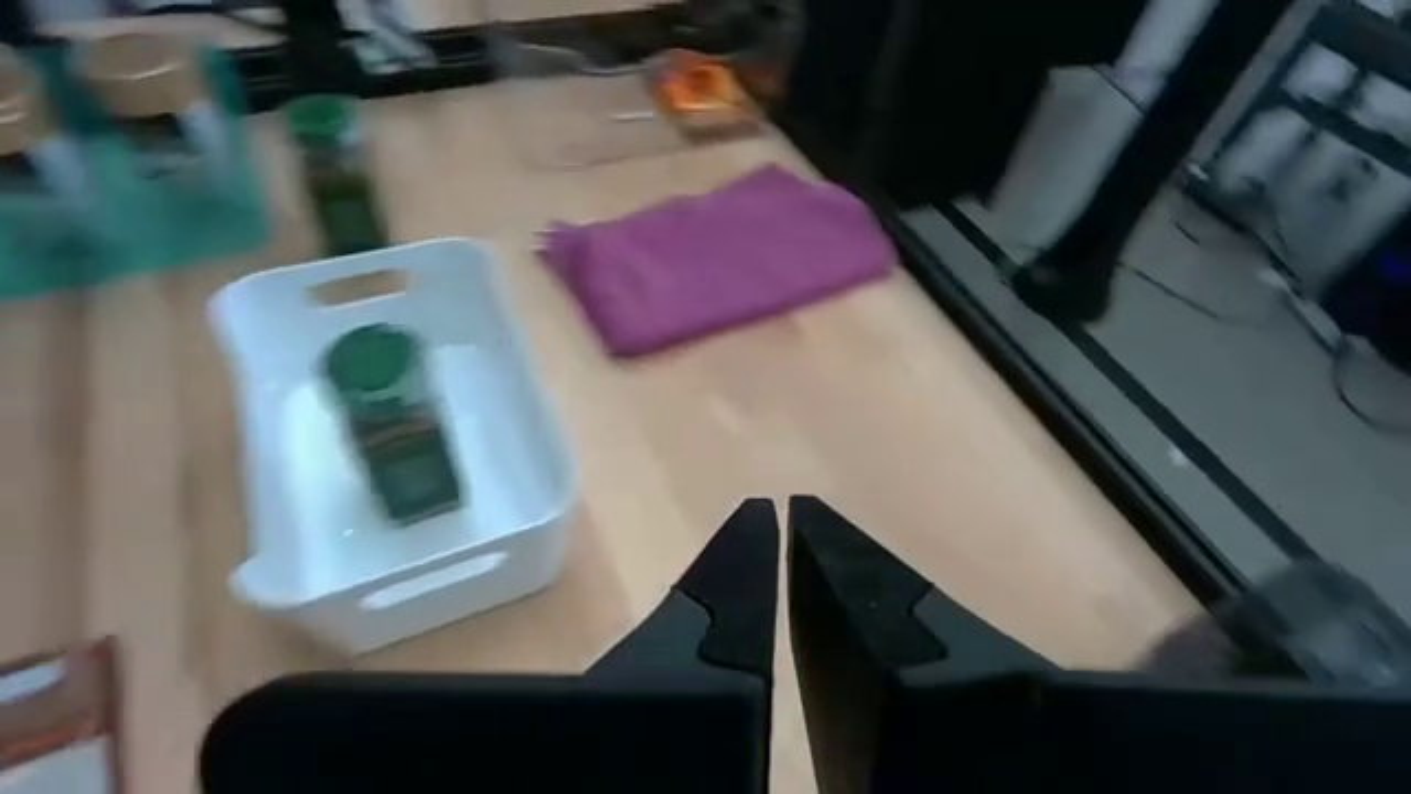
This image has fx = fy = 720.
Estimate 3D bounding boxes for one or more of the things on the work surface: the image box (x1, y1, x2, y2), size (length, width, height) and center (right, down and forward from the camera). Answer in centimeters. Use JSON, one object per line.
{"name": "purple folded cloth", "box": [540, 165, 895, 357], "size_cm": [23.2, 12.8, 2.4], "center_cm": [1.3, -10.4, 52.8]}

